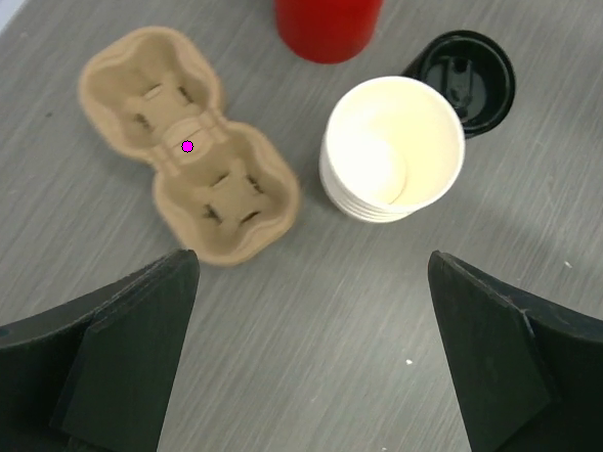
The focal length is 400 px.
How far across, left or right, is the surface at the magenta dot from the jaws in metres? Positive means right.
-0.104
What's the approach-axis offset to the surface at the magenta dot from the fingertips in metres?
0.168
